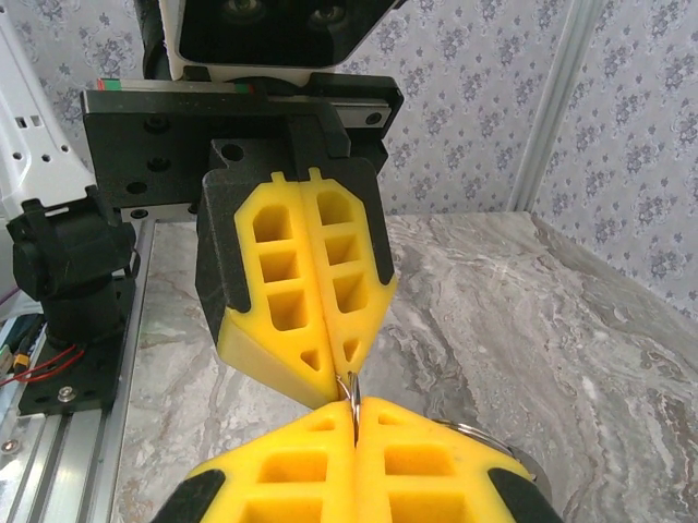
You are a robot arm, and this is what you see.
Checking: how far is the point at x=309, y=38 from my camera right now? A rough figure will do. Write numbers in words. Eleven centimetres.
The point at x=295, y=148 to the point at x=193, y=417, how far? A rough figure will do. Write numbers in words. Thirty-two centimetres.
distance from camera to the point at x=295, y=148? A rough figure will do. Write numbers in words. Twelve centimetres.
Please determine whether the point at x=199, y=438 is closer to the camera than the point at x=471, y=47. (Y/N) Y.
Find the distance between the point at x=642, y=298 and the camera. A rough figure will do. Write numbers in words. Sixty-two centimetres.
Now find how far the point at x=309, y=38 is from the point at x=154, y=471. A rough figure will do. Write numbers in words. Thirty-three centimetres.
